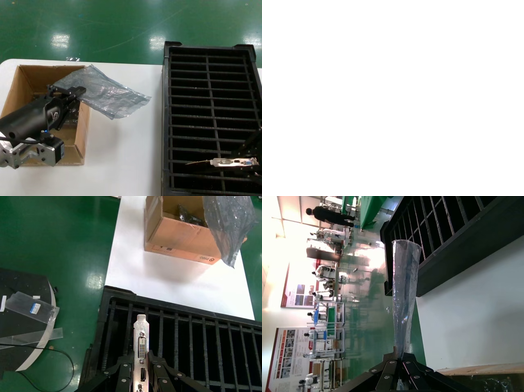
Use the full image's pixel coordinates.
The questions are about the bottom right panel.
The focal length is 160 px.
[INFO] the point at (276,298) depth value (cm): 623
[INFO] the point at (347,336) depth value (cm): 557
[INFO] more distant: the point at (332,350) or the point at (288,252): point at (288,252)
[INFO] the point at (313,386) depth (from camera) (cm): 557
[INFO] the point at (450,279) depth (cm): 55
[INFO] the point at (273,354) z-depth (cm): 572
